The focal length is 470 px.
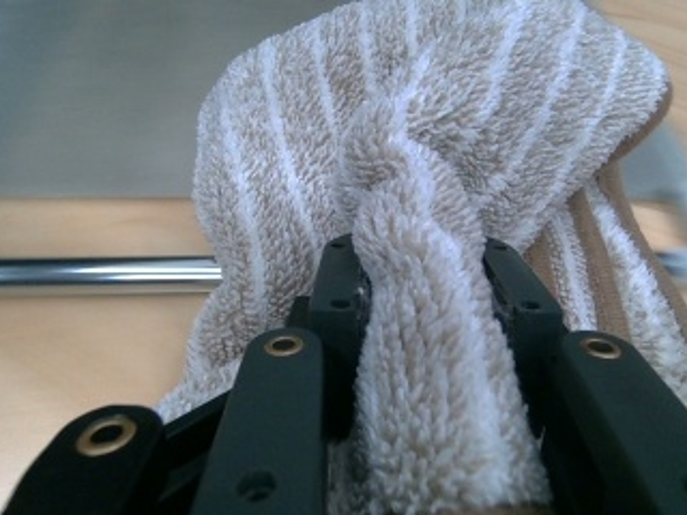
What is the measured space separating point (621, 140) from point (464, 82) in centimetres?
4.1

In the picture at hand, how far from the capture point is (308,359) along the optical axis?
6.7 centimetres

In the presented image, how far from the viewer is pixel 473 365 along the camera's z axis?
6.9 cm

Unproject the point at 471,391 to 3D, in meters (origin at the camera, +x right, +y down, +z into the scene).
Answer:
(0.018, 0.019, 0.066)

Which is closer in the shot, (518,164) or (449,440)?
(449,440)

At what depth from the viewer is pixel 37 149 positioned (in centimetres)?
15.5

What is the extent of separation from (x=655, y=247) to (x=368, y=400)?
123 millimetres

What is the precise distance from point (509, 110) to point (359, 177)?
0.112 ft

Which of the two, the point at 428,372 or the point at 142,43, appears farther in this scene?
the point at 142,43

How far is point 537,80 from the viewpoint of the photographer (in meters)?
0.094

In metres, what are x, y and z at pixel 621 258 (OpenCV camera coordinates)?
(0.065, 0.000, 0.104)

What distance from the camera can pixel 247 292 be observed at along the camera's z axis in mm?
99

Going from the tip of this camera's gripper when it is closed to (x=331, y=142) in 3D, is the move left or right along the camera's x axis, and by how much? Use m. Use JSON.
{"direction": "left", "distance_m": 0.019}

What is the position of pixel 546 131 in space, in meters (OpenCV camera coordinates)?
(0.043, -0.027, 0.097)

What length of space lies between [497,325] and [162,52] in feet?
0.563

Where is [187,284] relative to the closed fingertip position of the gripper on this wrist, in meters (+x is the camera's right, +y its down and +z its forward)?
(-0.059, 0.001, 0.018)

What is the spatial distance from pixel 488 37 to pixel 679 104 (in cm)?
14.4

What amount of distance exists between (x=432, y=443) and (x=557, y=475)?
0.019 metres

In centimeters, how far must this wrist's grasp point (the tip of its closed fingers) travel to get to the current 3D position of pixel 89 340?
8.2

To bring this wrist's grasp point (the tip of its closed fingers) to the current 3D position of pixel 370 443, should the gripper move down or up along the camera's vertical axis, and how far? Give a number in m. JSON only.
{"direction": "down", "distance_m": 0.020}

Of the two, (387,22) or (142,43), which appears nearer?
(387,22)

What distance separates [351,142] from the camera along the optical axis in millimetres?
95

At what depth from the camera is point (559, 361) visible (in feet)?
0.216

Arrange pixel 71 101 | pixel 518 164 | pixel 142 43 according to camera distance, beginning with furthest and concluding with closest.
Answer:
pixel 142 43
pixel 71 101
pixel 518 164

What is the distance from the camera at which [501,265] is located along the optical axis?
86mm

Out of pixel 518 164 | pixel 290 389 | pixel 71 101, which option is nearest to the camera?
pixel 290 389

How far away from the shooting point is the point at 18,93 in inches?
6.64
